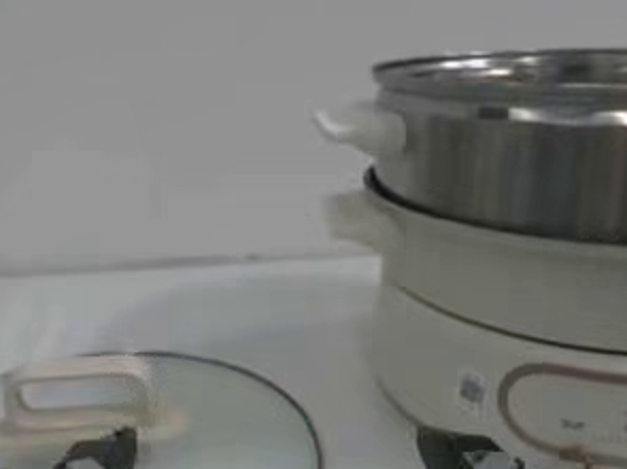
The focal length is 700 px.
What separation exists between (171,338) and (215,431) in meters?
0.150

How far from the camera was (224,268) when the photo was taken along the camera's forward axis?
74.6 cm

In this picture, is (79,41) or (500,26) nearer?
(79,41)

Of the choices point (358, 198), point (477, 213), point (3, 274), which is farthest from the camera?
point (3, 274)

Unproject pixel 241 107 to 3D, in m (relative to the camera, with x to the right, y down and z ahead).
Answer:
(-0.076, -0.130, 0.722)

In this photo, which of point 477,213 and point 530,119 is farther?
point 477,213

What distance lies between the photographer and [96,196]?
2.375 feet

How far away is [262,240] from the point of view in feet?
2.516

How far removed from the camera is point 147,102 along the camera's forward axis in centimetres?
70.5

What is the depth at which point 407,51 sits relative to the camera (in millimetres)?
734

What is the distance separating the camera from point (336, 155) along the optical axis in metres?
0.753

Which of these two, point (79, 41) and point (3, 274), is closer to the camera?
point (79, 41)

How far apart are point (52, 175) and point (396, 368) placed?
0.441 metres

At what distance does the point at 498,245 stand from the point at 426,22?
42.4 centimetres

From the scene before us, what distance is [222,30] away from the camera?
69.8 centimetres

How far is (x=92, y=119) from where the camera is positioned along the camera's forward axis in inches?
27.61

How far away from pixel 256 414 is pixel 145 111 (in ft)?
1.217

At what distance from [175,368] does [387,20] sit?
0.413 metres

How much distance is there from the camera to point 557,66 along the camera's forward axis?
56.5cm

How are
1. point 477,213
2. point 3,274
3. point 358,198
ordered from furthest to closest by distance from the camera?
point 3,274 > point 358,198 > point 477,213

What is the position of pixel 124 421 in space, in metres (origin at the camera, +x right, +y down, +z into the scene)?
(-0.111, 0.110, 0.395)

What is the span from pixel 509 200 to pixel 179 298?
39.3 cm

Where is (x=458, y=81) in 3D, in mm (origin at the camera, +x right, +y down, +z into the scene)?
(71, -75, 360)
